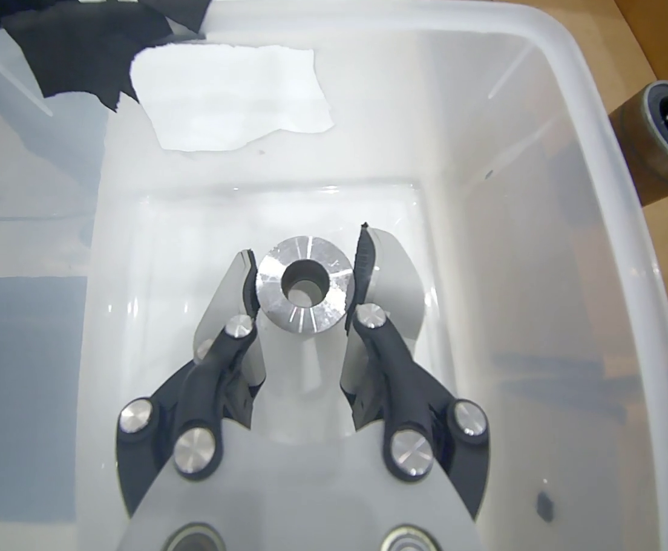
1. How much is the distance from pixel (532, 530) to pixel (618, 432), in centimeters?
Just about 6.2 centimeters.
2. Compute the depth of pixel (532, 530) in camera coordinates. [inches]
Somewhere near 4.2 inches.
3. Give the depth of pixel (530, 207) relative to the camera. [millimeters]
It's about 100 millimeters away.
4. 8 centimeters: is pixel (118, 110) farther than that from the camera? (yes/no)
yes
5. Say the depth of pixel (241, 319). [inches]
Approximately 3.5 inches.
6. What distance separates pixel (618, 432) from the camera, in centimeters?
Estimated at 7.5 centimeters.
